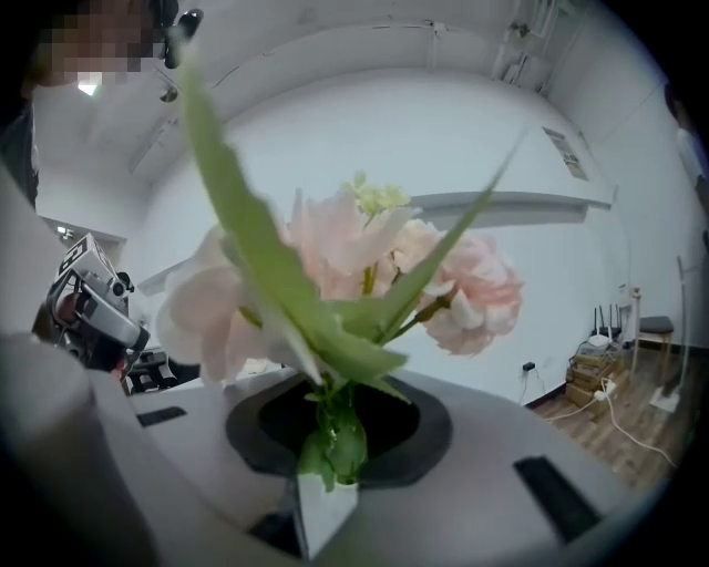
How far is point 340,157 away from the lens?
2.758ft

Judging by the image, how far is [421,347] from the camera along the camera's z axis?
0.663 metres

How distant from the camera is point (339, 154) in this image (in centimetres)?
84.4

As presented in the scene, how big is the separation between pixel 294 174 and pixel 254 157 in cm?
45.9

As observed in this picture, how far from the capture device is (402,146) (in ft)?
2.552

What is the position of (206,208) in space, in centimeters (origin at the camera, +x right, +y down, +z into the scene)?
(-110.6, -59.0, 103.1)

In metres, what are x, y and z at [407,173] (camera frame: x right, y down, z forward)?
(0.321, -0.581, 0.763)

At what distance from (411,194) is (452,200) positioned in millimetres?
265

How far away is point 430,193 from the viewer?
0.734 meters

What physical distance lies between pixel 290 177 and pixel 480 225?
1174mm

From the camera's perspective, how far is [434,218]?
2.825 feet

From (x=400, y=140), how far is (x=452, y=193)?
449 mm

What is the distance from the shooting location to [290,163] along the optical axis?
90.1 centimetres

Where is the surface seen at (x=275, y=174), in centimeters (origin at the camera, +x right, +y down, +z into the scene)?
(-45.6, -69.9, 91.7)

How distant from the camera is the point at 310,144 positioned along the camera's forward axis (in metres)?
0.887

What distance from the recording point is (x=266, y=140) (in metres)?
0.969
